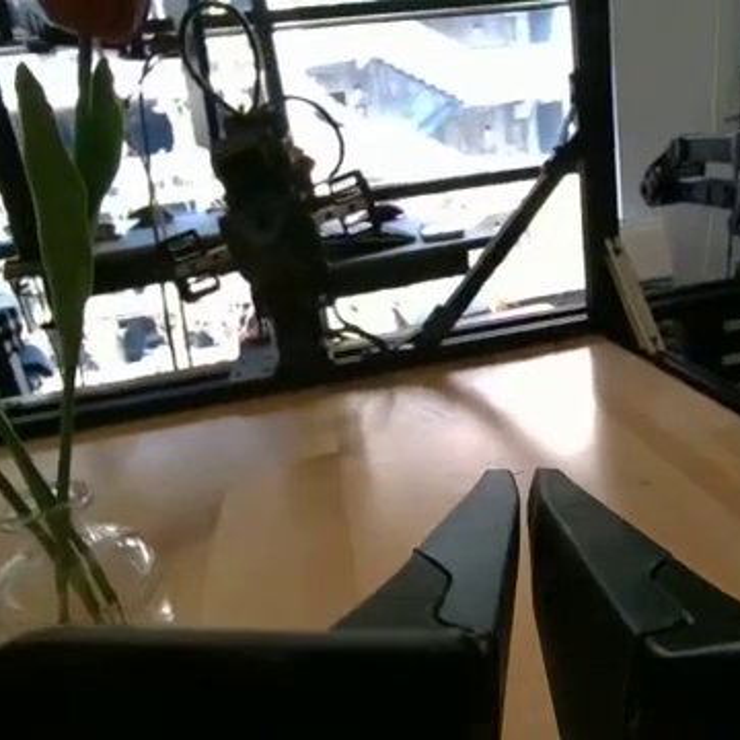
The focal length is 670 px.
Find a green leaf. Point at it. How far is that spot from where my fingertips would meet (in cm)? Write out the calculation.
Where the fingertips would meet: pixel (526, 493), depth: about 11.0 cm
Green leaf: pixel (99, 120), depth: about 23.0 cm
Ahead = object depth - fingertip depth = 23.0 - 11.0 = 12.0 cm
Right of the fingertips: about -13.8 cm
Down from the fingertips: about -10.9 cm
Straight-line distance = sqrt(ahead^2 + right^2 + down^2) = sqrt(12.0^2 + (-13.8)^2 + (-10.9)^2) = 21.3 cm
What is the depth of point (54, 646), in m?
0.04
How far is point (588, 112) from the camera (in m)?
0.72
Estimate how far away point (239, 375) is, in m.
0.76
